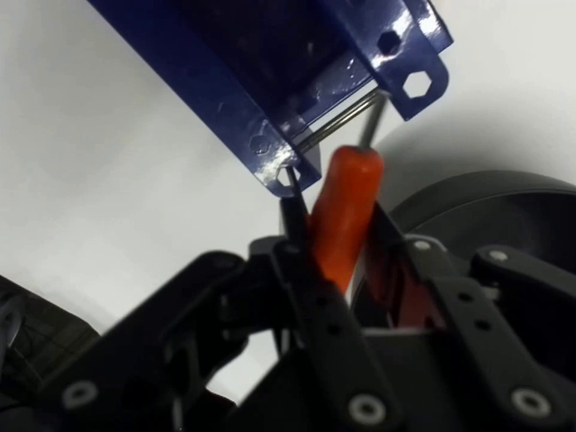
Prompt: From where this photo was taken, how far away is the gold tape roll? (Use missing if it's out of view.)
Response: missing

Prompt: Find the distance between point (458, 137) and the camera.
Response: About 30.5 cm from the camera.

Prompt: Can the camera see the screwdriver right now? Write 1 for yes and 0 for no.
Response: 1

Prompt: From the camera, how far is point (227, 27)?
Response: Point (227, 27) sits about 27.6 cm away.

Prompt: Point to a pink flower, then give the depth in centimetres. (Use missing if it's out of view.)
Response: missing

